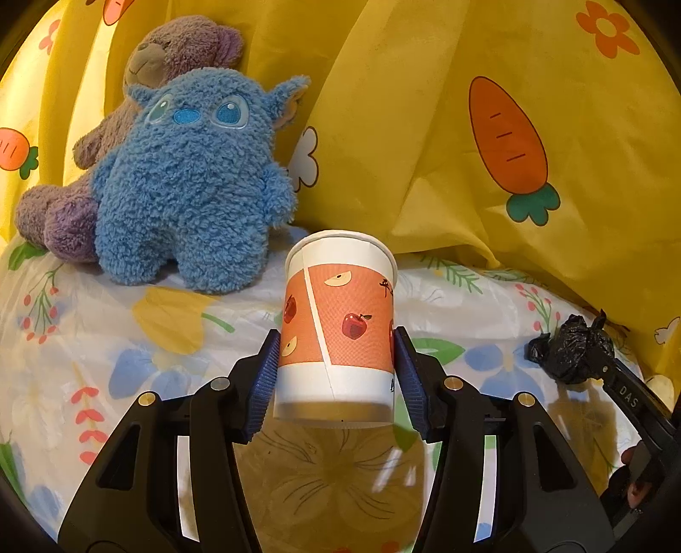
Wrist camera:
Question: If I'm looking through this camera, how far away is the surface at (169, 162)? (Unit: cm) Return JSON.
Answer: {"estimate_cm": 14.4}

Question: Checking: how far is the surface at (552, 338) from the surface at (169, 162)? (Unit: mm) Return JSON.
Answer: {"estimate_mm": 374}

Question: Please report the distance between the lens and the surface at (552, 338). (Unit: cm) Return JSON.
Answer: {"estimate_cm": 19.1}

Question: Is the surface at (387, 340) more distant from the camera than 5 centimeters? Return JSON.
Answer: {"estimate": true}

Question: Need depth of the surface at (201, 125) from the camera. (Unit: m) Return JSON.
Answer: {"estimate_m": 0.151}

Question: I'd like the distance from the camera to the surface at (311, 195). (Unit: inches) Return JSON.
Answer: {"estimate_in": 9.1}

